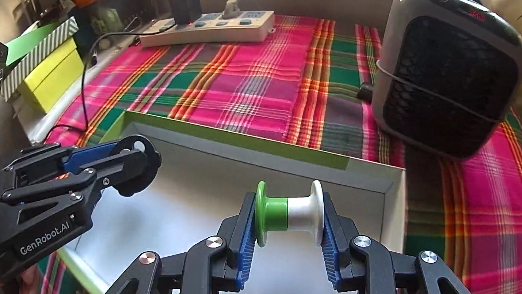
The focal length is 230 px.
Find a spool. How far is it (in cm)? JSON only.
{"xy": [273, 213], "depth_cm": 9.6}
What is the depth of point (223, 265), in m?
0.07
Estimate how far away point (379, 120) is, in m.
0.18
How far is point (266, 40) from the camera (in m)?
0.30
